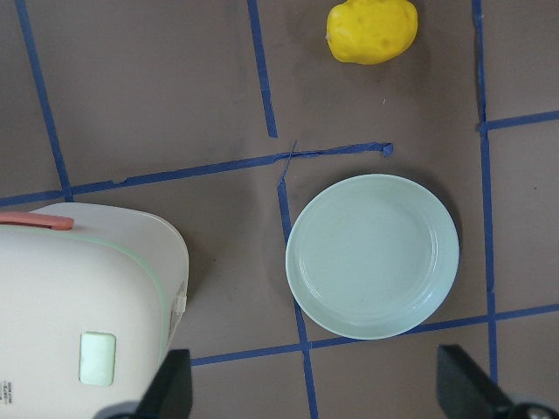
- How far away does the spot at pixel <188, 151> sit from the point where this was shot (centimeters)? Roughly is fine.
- 46 centimeters
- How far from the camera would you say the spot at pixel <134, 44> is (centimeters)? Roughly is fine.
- 43 centimeters
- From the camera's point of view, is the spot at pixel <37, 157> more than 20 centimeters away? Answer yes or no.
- yes
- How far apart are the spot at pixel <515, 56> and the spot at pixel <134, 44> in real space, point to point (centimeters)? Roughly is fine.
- 41 centimeters
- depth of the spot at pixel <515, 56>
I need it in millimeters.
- 442 millimeters
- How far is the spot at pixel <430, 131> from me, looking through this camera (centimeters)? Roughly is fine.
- 46 centimeters
